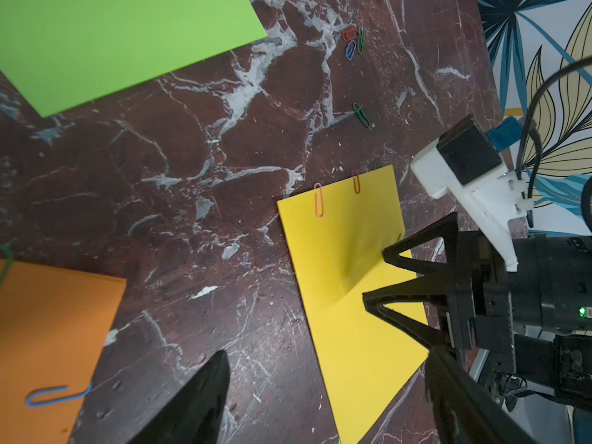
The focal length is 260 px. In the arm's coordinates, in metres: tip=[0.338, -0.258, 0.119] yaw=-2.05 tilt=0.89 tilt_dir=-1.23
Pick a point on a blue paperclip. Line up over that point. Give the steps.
Blue paperclip: pixel (58, 388)
Spot straight below the gripper: (230, 310)
Error right in the image ≈ -0.078 m
Error up in the image ≈ -0.021 m
Image right, in the arm's axes = (cos(yaw), sin(yaw)) = (cos(-2.05), sin(-2.05)) = (-0.461, -0.887)
Image up, in the arm's axes = (-sin(yaw), cos(yaw)) = (0.887, -0.461)
Move = error right × image right + error up × image up = -0.078 × (-0.461, -0.887) + (-0.021) × (0.887, -0.461) = (0.017, 0.079) m
Target = tip + move = (0.338, -0.258) + (0.017, 0.079) = (0.355, -0.179) m
Distance to move = √(0.017² + 0.079²) = 0.081 m
Lined up to begin with (within 0.02 m)? 0.081 ≥ 0.02, so no
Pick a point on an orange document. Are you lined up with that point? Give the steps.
Orange document: pixel (30, 348)
Spot straight below the gripper: (230, 310)
Error right in the image ≈ -0.089 m
Error up in the image ≈ -0.002 m
Image right, in the arm's axes = (cos(yaw), sin(yaw)) = (cos(-2.05), sin(-2.05)) = (-0.461, -0.887)
Image up, in the arm's axes = (-sin(yaw), cos(yaw)) = (0.887, -0.461)
Move = error right × image right + error up × image up = -0.089 × (-0.461, -0.887) + (-0.002) × (0.887, -0.461) = (0.039, 0.080) m
Target = tip + move = (0.338, -0.258) + (0.039, 0.080) = (0.377, -0.178) m
Distance to move = √(0.039² + 0.080²) = 0.089 m
Lined up (within 0.02 m)? 0.089 ≥ 0.02, so no
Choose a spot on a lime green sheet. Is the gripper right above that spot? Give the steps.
Lime green sheet: pixel (76, 40)
Spot straight below the gripper: (230, 310)
Error right in the image ≈ -0.087 m
Error up in the image ≈ 0.137 m
Image right, in the arm's axes = (cos(yaw), sin(yaw)) = (cos(-2.05), sin(-2.05)) = (-0.461, -0.887)
Image up, in the arm's axes = (-sin(yaw), cos(yaw)) = (0.887, -0.461)
Move = error right × image right + error up × image up = -0.087 × (-0.461, -0.887) + 0.137 × (0.887, -0.461) = (0.162, 0.014) m
Target = tip + move = (0.338, -0.258) + (0.162, 0.014) = (0.500, -0.244) m
Distance to move = √(0.162² + 0.014²) = 0.163 m
Lined up (within 0.02 m)? 0.163 ≥ 0.02, so no
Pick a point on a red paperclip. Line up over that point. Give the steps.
Red paperclip: pixel (318, 186)
Spot straight below the gripper: (230, 310)
Error right in the image ≈ 0.070 m
Error up in the image ≈ 0.088 m
Image right, in the arm's axes = (cos(yaw), sin(yaw)) = (cos(-2.05), sin(-2.05)) = (-0.461, -0.887)
Image up, in the arm's axes = (-sin(yaw), cos(yaw)) = (0.887, -0.461)
Move = error right × image right + error up × image up = 0.070 × (-0.461, -0.887) + 0.088 × (0.887, -0.461) = (0.046, -0.103) m
Target = tip + move = (0.338, -0.258) + (0.046, -0.103) = (0.384, -0.361) m
Distance to move = √(0.046² + (-0.103)²) = 0.113 m
Lined up to begin with (within 0.02 m)? 0.113 ≥ 0.02, so no
